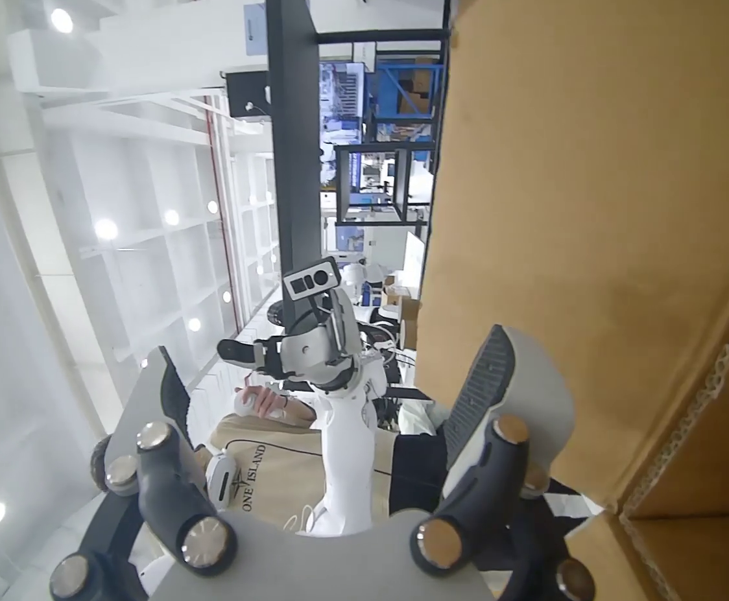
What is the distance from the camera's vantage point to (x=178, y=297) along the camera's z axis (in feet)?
12.997

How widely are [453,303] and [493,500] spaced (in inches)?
5.17

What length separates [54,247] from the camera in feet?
7.919

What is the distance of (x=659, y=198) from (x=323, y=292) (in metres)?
0.303

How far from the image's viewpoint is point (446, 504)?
67 mm

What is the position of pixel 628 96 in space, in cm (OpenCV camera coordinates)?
(8.6, -6.7, 10.4)

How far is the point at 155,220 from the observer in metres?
3.555

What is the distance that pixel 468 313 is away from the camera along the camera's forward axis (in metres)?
0.179

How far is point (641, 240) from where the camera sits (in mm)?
111

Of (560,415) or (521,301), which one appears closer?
(560,415)

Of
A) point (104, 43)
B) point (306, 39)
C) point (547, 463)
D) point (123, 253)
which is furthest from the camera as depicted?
point (123, 253)

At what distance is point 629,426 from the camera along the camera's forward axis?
125mm

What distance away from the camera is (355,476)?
438 mm

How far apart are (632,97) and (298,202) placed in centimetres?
57.8

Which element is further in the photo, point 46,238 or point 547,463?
point 46,238

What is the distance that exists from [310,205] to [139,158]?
3799 millimetres

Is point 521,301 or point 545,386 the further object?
point 521,301

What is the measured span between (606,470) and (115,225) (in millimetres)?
4138

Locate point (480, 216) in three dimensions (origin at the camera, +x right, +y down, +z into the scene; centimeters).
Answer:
(5.5, -3.9, 15.7)

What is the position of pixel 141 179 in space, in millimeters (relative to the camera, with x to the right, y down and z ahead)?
(-2567, -1381, 3375)

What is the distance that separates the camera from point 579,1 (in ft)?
0.337

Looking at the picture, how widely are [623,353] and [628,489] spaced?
0.197 ft

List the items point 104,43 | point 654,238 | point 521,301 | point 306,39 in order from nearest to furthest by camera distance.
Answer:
point 654,238 < point 521,301 < point 306,39 < point 104,43
